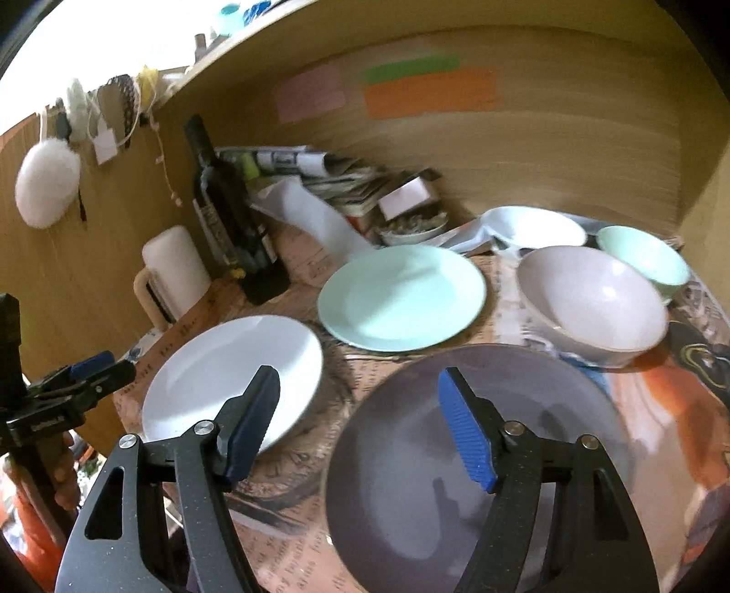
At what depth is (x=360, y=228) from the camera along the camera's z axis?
0.392 meters

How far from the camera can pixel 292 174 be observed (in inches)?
14.31

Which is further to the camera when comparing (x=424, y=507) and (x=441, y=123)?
(x=441, y=123)

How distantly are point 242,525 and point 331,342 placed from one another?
0.626 ft

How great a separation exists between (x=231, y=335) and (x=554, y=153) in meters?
0.489

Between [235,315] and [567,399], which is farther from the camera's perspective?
[235,315]

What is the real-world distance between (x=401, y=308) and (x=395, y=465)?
17.6 cm

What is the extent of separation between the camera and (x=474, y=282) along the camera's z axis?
0.950 ft

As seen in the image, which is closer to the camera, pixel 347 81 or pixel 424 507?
pixel 424 507

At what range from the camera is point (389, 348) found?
0.802 feet

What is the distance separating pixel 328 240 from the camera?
0.368 m

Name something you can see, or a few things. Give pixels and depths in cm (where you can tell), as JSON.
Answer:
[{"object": "white plate", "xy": [233, 374], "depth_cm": 26.5}, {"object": "pink bowl", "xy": [593, 301], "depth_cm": 21.8}, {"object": "mint bowl", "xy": [643, 260]}, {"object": "small dish", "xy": [413, 226], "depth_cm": 37.0}, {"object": "mint plate", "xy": [402, 297], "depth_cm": 31.6}, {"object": "grey-purple plate", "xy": [403, 456], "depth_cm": 16.1}]

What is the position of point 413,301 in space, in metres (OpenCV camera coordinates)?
(0.063, -0.001, 0.305)

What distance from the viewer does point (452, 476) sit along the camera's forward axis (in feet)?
0.475

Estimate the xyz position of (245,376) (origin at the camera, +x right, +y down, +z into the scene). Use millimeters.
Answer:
(-110, 74, 262)

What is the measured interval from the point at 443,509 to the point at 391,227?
0.349m

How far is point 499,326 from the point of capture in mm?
245

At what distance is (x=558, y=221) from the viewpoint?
0.311 metres
